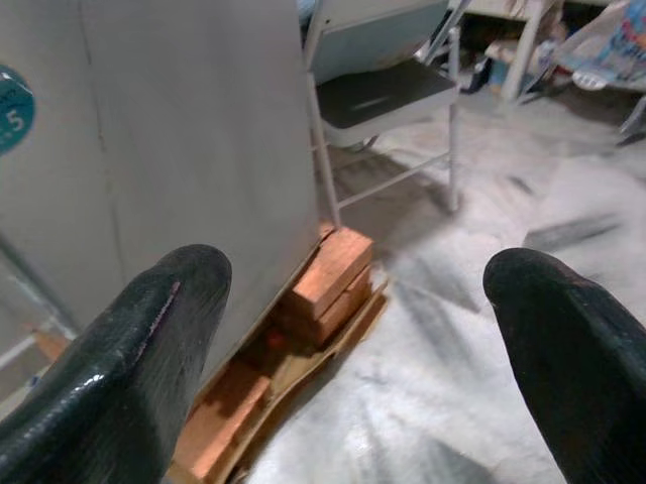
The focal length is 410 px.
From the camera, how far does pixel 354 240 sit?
86.5cm

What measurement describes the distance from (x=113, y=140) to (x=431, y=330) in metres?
0.76

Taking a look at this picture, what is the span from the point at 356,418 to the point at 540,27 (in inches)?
58.44

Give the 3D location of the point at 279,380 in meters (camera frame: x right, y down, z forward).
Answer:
(-0.091, 0.287, 0.822)

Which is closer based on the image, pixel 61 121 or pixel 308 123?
pixel 61 121

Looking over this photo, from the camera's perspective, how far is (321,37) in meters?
0.73

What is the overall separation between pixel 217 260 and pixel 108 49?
33.6 centimetres

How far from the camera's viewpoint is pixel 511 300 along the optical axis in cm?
9.0

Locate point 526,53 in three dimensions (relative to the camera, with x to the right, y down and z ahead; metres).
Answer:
(0.733, -0.675, 1.448)

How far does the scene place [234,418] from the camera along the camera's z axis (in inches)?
28.60

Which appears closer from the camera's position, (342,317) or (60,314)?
(60,314)

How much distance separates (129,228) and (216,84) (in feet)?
0.62

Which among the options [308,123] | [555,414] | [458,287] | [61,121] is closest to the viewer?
[555,414]

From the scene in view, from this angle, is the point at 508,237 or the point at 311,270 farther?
the point at 508,237

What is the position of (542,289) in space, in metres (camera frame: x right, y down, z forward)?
(0.043, 0.010, 0.079)

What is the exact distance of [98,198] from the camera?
0.38 m

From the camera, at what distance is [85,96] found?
0.34 m

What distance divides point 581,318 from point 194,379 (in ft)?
0.24

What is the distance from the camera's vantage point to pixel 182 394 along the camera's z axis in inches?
2.97

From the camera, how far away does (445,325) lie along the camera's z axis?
0.93 metres

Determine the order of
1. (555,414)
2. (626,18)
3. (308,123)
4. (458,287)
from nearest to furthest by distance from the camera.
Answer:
1. (555,414)
2. (308,123)
3. (458,287)
4. (626,18)

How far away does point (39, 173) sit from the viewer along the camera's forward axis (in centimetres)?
32.6
